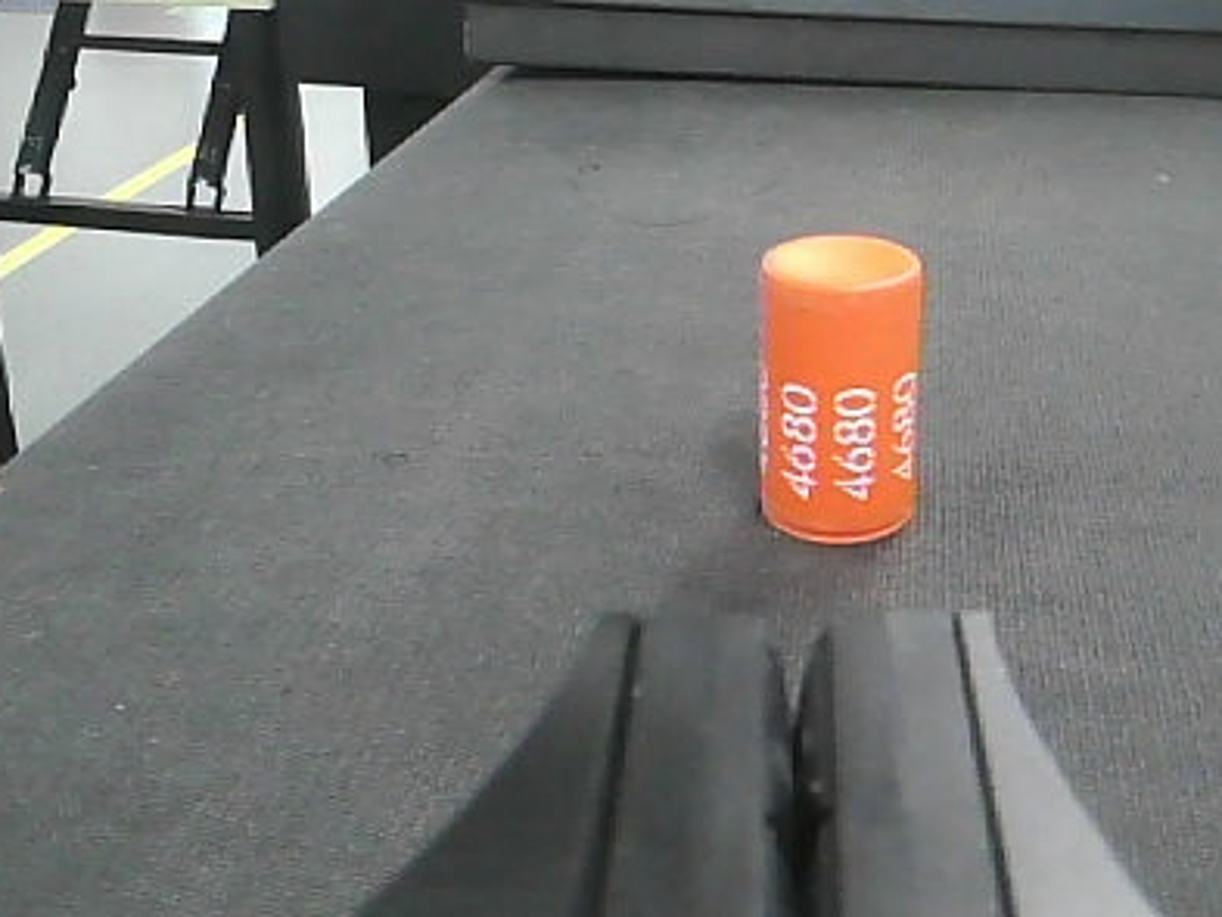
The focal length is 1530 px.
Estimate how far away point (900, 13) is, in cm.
90.6
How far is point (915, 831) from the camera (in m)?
0.086
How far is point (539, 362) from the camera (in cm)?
55.5
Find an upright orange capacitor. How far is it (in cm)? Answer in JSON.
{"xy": [841, 387], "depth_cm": 41.9}
